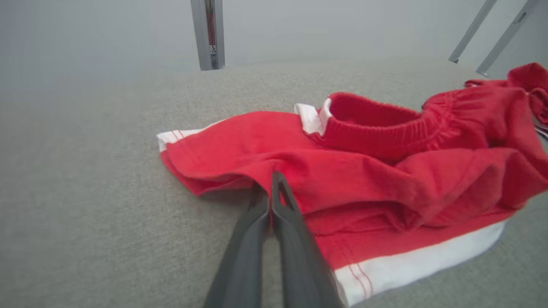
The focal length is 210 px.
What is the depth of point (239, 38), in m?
0.560
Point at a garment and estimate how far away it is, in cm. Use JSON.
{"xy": [412, 181], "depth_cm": 11.4}
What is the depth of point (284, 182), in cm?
9.3
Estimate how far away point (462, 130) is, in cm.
13.4
